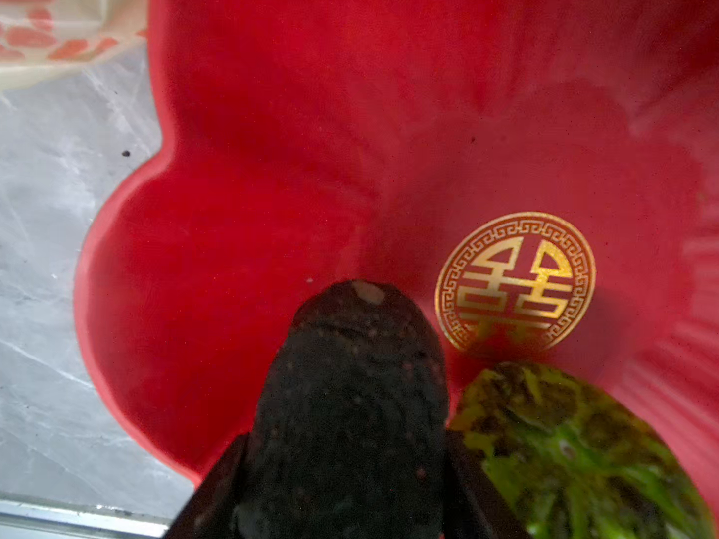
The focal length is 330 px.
Estimate how far from the lens the surface at (389, 450) is.
around 6.9 centimeters

Estimate how far from the lens the surface at (698, 199) is.
around 12.3 centimeters

Estimate how far from the lens the surface at (710, 71) is.
around 10.5 centimeters

Estimate how far from the lens the surface at (603, 126) is.
around 11.2 centimeters

Estimate how far from the lens the surface at (651, 150) is.
around 11.6 centimeters

